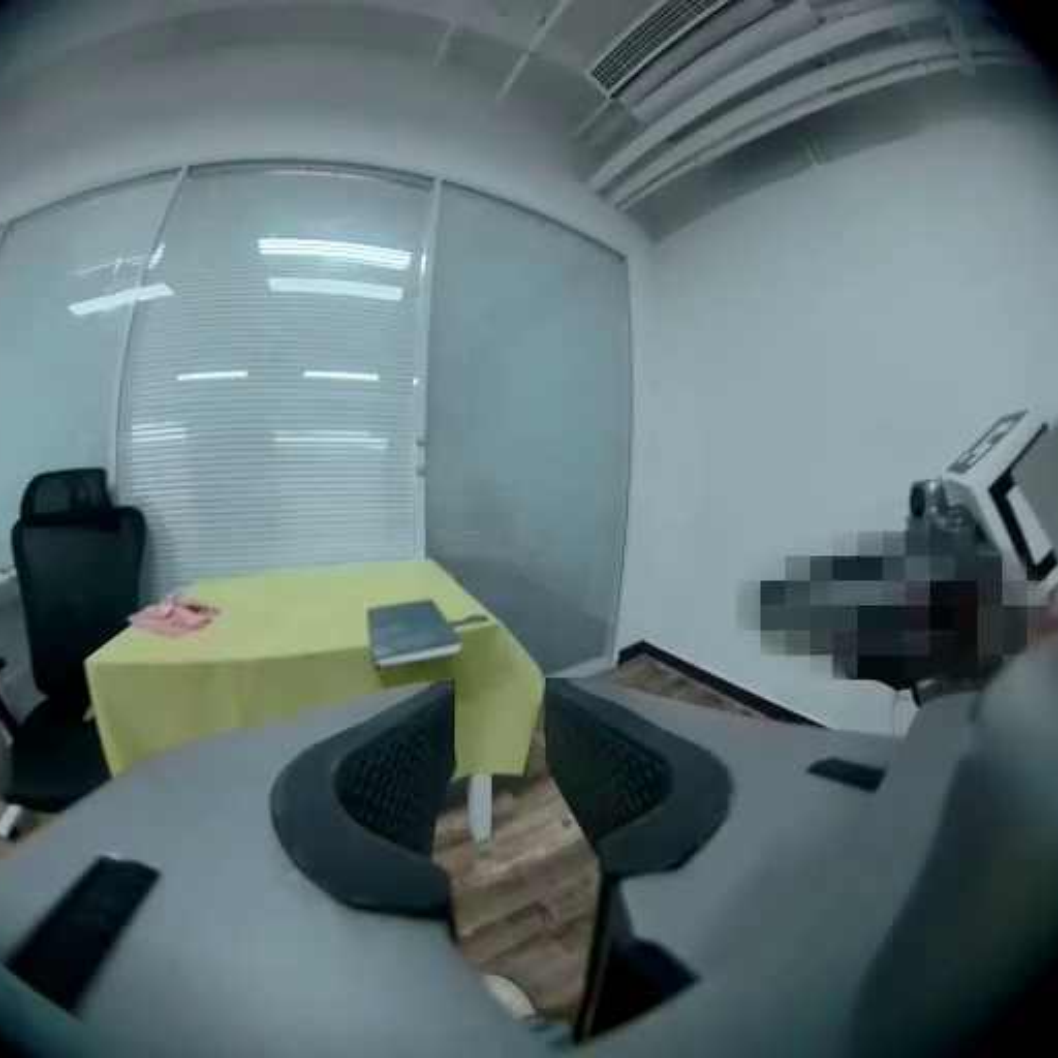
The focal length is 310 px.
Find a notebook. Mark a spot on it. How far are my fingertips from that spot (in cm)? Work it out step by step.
Where the fingertips would meet: at (519, 671), depth ~ 11.0 cm
Notebook: at (414, 633), depth ~ 50.9 cm
Forward = object depth - fingertip depth = 50.9 - 11.0 = 39.9 cm
Right of the fingertips ~ -15.1 cm
Down from the fingertips ~ 12.8 cm
Distance = sqrt(forward**2 + right**2 + down**2) = sqrt(39.9**2 + (-15.1)**2 + 12.8**2) = 44.5 cm
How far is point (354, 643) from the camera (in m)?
0.48
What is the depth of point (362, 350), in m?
0.94
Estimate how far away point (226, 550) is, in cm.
81.9
